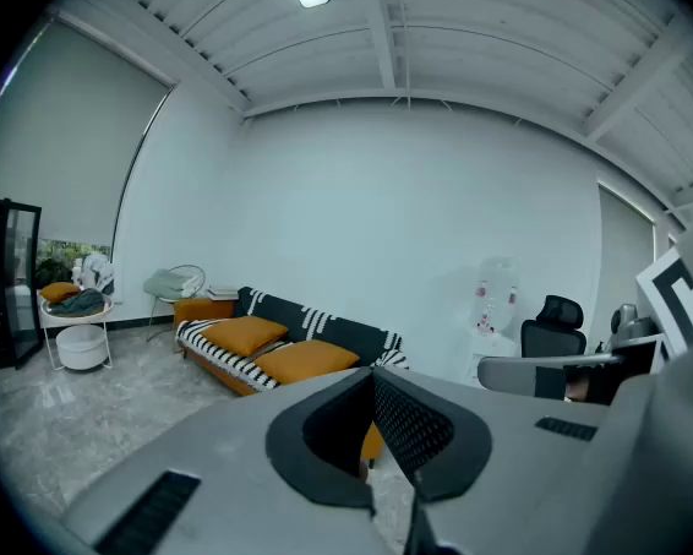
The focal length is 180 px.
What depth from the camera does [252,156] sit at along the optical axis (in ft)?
6.201

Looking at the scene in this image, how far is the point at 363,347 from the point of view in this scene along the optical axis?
1263mm

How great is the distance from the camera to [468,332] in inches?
37.30

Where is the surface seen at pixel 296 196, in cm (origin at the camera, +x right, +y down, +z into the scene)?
(-46.6, -74.2, 162.3)

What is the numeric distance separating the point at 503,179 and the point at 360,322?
5.257ft

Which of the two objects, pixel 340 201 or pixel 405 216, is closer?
pixel 405 216

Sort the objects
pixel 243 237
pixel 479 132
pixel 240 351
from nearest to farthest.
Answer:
pixel 240 351 < pixel 479 132 < pixel 243 237

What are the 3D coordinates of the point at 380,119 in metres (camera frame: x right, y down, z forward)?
(0.276, -1.480, 1.400)

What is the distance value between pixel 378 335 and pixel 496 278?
858 millimetres

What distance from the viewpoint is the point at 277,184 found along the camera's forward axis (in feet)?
5.624

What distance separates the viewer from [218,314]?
1.509m

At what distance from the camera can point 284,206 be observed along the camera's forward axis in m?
1.660

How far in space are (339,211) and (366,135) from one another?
0.782 m

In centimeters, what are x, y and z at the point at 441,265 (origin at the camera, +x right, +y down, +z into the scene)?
(66.6, -8.9, 119.6)

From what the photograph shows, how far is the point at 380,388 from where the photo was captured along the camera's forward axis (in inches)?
3.69

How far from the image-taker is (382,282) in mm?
1334

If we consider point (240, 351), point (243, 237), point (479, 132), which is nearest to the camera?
point (240, 351)

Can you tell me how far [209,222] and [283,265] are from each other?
51.02 inches

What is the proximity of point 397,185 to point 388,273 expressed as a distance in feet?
2.303

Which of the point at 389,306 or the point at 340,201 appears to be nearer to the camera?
the point at 389,306

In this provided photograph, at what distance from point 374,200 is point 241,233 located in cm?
140.1

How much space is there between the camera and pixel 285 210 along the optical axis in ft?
5.422
